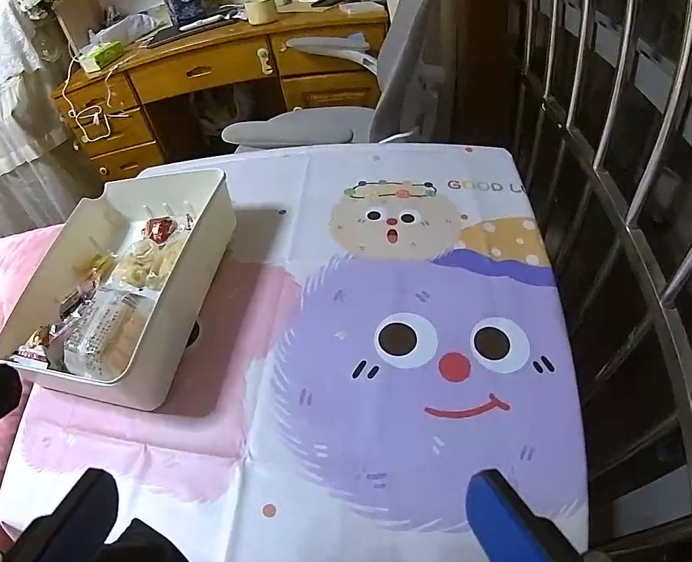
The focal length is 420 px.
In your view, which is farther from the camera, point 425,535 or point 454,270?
point 454,270

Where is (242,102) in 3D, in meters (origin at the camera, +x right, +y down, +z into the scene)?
(-0.400, -0.756, 1.580)

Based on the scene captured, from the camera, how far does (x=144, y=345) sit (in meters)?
0.353

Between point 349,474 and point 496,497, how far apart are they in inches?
10.78

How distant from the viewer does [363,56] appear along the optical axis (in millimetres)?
1062

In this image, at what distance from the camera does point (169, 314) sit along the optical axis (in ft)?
1.307

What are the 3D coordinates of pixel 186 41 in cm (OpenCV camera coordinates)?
(-46.9, -79.3, 110.4)

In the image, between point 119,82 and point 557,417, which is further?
point 119,82

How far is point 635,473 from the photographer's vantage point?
373 mm

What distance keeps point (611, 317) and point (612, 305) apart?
0.054ft

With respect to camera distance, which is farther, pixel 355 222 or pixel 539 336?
pixel 355 222

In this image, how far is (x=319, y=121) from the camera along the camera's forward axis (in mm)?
1126

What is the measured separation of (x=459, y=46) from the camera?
0.837 m

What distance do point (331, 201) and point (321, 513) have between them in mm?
404

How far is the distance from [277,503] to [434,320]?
24.5cm

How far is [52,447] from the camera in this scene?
1.222ft

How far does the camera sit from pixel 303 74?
1.181 m

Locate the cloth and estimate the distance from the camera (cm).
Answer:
(427, 359), 40.9 cm
